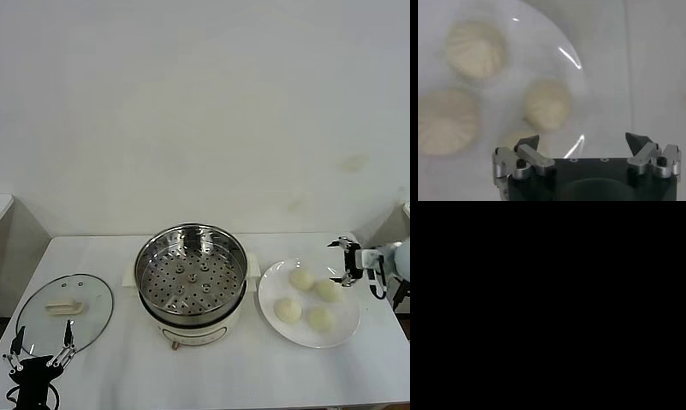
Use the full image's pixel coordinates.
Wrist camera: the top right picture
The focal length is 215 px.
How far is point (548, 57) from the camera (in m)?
0.366
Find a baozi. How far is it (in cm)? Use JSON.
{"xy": [548, 104], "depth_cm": 36.2}
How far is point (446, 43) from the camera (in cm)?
28.2
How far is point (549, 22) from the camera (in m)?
0.360
